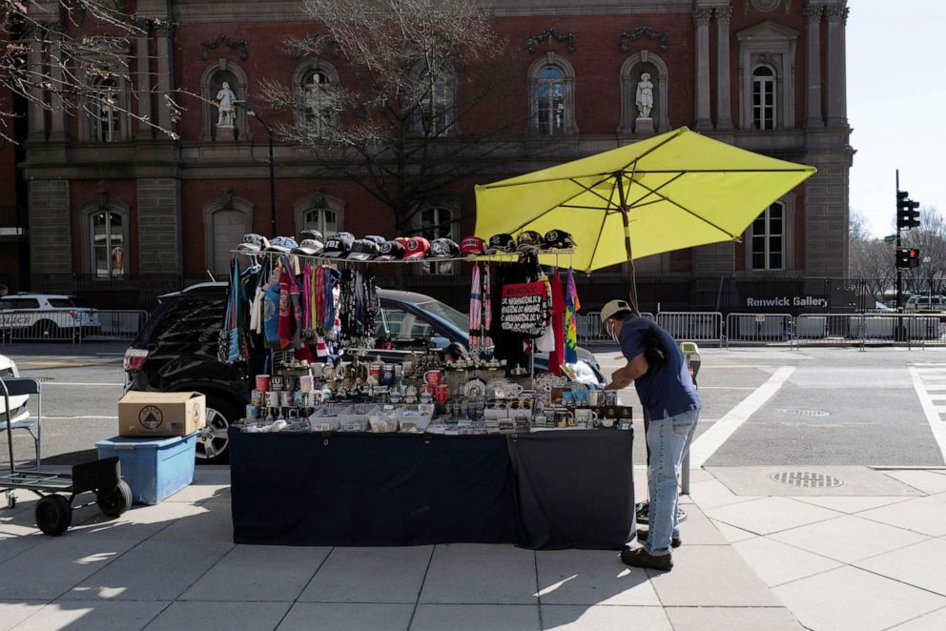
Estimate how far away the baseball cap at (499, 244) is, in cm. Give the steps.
Edge pixels: (487, 244), (515, 244)
Physical size ~ 24.5 cm
Apparent size = 515 - 487 = 28 px
Focal length ~ 740 px
Depth = focal length * physical size / apparent size = 740 * 24.5 / 28 = 647.5 cm
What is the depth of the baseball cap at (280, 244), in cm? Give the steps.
Edge pixels: (268, 242), (298, 246)
Physical size ~ 27.4 cm
Apparent size = sqrt((298 - 268)**2 + (246 - 242)**2) = 30 px
Depth = focal length * physical size / apparent size = 740 * 27.4 / 30 = 675.9 cm
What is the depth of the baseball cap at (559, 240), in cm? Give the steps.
Edge pixels: (543, 241), (574, 241)
Physical size ~ 26.1 cm
Apparent size = 574 - 543 = 31 px
Depth = focal length * physical size / apparent size = 740 * 26.1 / 31 = 623.0 cm
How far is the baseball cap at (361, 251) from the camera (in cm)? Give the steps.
Edge pixels: (348, 253), (379, 253)
Physical size ~ 28.9 cm
Apparent size = 379 - 348 = 31 px
Depth = focal length * physical size / apparent size = 740 * 28.9 / 31 = 689.9 cm
